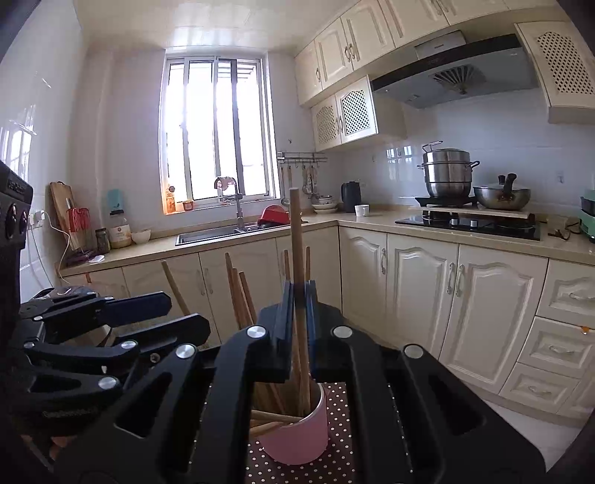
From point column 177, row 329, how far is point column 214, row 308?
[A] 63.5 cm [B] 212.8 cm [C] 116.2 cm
[C] 116.2 cm
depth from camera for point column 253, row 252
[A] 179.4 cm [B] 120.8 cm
[B] 120.8 cm
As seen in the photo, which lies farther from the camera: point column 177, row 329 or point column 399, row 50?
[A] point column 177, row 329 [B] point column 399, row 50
[B] point column 399, row 50
